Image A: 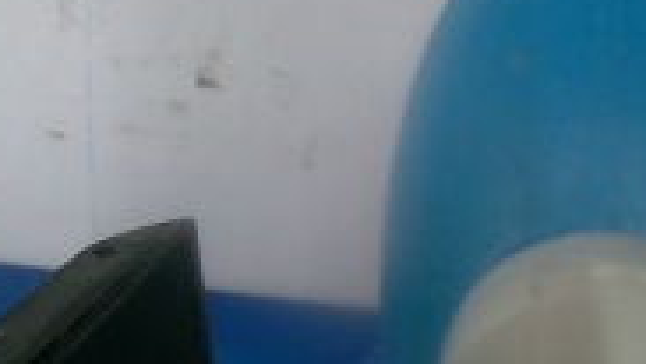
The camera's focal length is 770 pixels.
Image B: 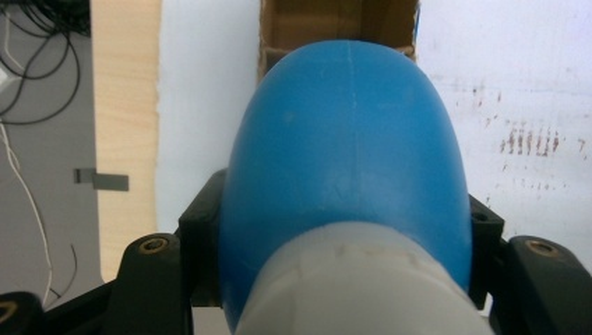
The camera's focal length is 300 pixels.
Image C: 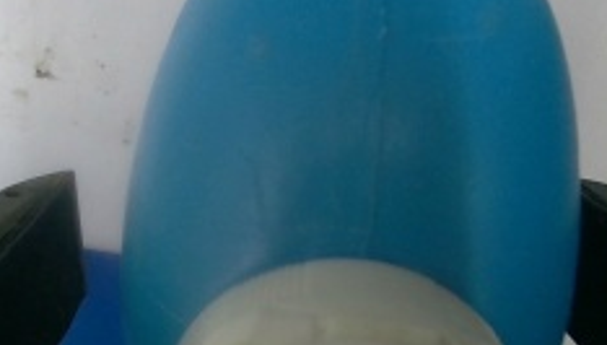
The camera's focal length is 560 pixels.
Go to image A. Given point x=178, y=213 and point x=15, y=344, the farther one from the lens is point x=178, y=213.
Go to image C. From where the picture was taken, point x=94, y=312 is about 219 mm away.
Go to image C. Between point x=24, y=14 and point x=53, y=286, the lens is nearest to point x=53, y=286.
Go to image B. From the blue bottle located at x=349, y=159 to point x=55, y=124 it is 1377 mm.
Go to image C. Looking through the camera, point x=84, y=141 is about 231 mm away.
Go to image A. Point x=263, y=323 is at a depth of 279 mm.
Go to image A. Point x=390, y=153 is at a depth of 265 mm.
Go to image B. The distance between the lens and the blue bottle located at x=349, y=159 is 67 mm.
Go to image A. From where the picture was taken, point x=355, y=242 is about 276 mm away.
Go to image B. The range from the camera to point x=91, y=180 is 409 mm.
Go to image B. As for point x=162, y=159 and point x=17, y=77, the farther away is point x=17, y=77.
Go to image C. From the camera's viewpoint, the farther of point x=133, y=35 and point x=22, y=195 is point x=133, y=35.
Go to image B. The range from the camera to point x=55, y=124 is 1103 mm.
